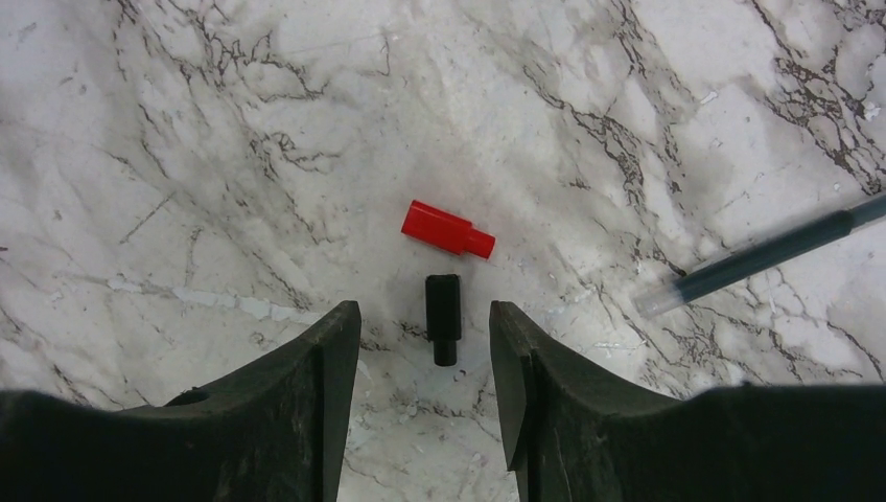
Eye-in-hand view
**Question:** From this photo, how wide is the red cap at pixel x=432, y=225 in cm?
**Answer:** 1.3 centimetres

**Question:** From the image, estimate how long the red cap at pixel x=432, y=225 really is.
[a] 3.4 centimetres
[b] 4.8 centimetres
[c] 9.7 centimetres
[d] 6.8 centimetres
**Answer:** a

**Question:** How far away does the red cap at pixel x=432, y=225 sit from the point where this was shot?
[a] 7.8 centimetres
[b] 72.5 centimetres
[c] 16.4 centimetres
[d] 34.5 centimetres
**Answer:** c

